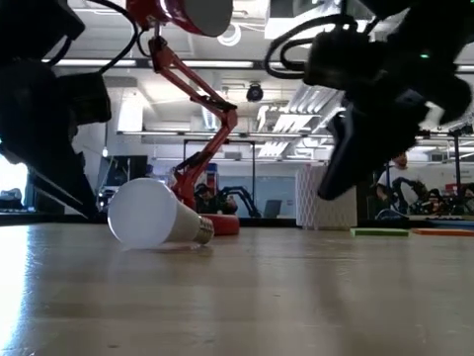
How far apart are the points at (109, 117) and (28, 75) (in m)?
0.128
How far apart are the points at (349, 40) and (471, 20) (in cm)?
10.7
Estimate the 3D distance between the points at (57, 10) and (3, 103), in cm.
11.0
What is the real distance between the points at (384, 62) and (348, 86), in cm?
10.5
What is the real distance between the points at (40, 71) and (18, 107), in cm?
4.8
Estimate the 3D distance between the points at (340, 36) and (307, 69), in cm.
4.2
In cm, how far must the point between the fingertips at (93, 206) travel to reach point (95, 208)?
1.8
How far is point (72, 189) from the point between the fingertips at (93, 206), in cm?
3.0
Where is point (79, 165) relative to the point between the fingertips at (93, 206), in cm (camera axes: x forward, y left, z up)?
-1.8, 0.4, 3.6
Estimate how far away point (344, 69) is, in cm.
27.2
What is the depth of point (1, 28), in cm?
29.3
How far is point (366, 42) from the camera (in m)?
0.248
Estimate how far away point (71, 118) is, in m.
0.278
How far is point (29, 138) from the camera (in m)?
0.264
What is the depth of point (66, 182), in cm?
27.1
